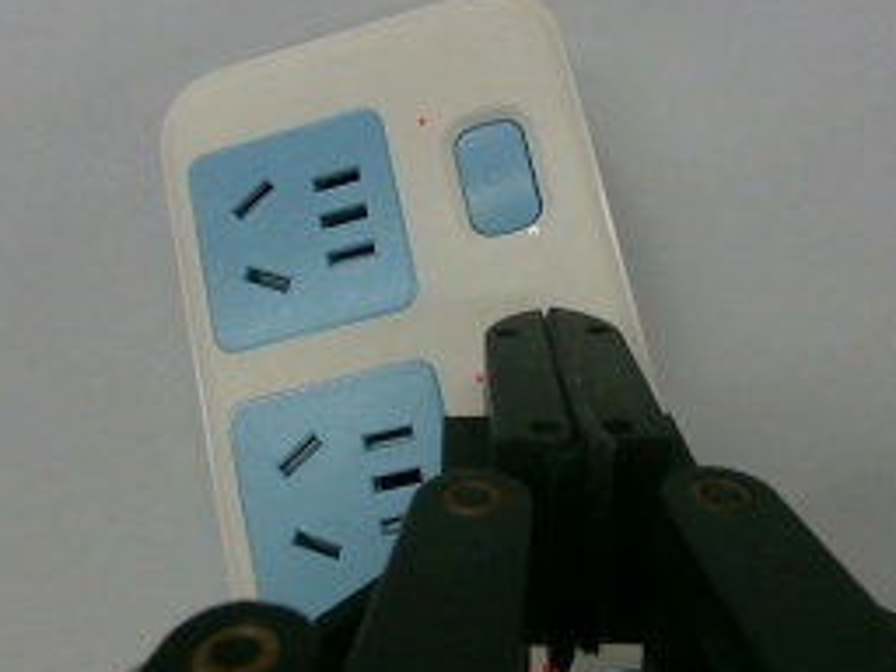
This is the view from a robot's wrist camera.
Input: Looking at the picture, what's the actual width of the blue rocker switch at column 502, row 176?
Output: 1.2 cm.
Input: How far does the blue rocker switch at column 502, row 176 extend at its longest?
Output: 1.8 cm.
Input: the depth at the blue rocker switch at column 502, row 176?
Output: 12.0 cm.
